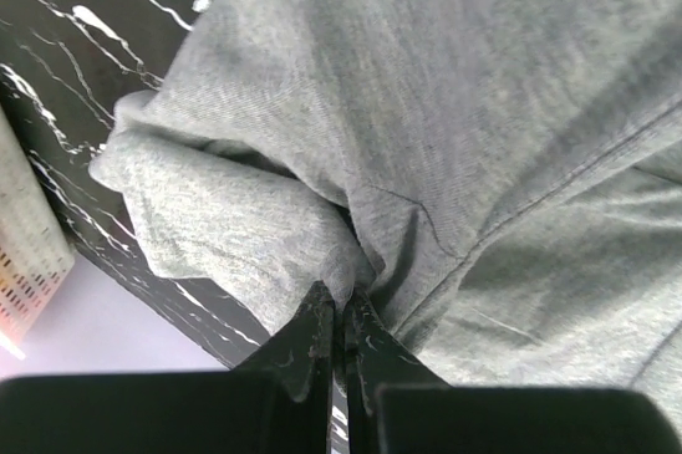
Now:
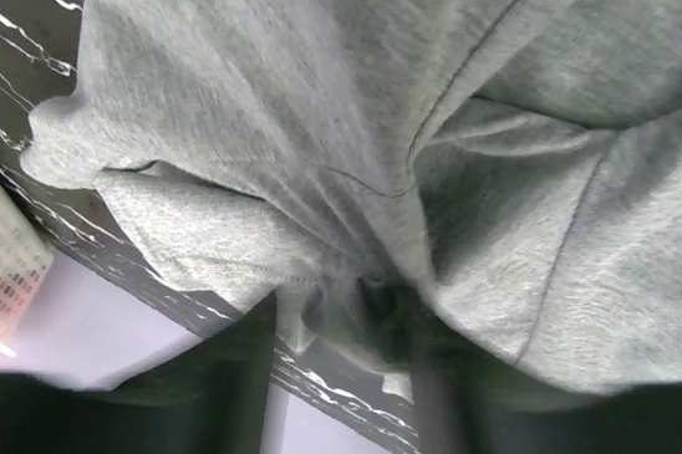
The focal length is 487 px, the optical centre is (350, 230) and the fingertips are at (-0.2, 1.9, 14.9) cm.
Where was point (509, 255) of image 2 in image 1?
[620, 322]
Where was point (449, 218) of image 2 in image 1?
[560, 278]
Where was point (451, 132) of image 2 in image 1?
[601, 197]
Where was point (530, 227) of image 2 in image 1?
[663, 298]
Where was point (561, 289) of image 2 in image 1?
[671, 361]
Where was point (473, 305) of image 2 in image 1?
[558, 365]
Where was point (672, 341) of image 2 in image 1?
out of view
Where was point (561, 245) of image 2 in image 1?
out of view
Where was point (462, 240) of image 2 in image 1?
[578, 302]
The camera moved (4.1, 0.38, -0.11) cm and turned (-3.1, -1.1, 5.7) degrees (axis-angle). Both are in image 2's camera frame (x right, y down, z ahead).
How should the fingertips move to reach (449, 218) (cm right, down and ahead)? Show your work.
Match in image 1: (560, 278)
Lens distortion: small
Without the rotation = (560, 278) rotated by (3.1, 1.1, -5.7) degrees = (573, 230)
Parallax in x = 573 - 449 = 124 px
Pixels from centre = 573 - 350 = 223 px
Depth = (focal length * move right - pixels from centre * move ahead) / parallax = (487 * 4.1 - 223 * (-0.11)) / 124 = (1996.7 - (-24.53)) / 124 = 2021.23 / 124 = 16.3 cm
Right of the camera = (x - centre x) * depth / focal length = (449 - 350) * 16.3 / 487 = 3.3 cm
Down from the camera = (y - centre y) * depth / focal length = (218 - 230) * 16.3 / 487 = -0.4 cm
From the fingertips = (right, down, depth) - fingertips = (3.3, -0.4, 16.3) - (-0.2, 1.9, 14.9) = (3.5, -2.3, 1.4) cm
Between the fingers? no
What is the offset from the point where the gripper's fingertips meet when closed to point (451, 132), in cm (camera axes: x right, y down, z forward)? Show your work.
Match in image 1: (601, 197)
Lens distortion: small
Without the rotation = (601, 197) rotated by (3.1, 1.1, -5.7) degrees = (609, 144)
Parallax in x = 609 - 451 = 158 px
Pixels from centre = 609 - 350 = 259 px
Depth = (focal length * move right - pixels from centre * move ahead) / parallax = (487 * 4.1 - 259 * (-0.11)) / 158 = (1996.7 - (-28.49)) / 158 = 2025.19 / 158 = 12.8 cm
Right of the camera = (x - centre x) * depth / focal length = (451 - 350) * 12.8 / 487 = 2.7 cm
Down from the camera = (y - centre y) * depth / focal length = (132 - 230) * 12.8 / 487 = -2.6 cm
From the fingertips = (right, down, depth) - fingertips = (2.7, -2.6, 12.8) - (-0.2, 1.9, 14.9) = (2.9, -4.5, -2.1) cm
Between the fingers? no
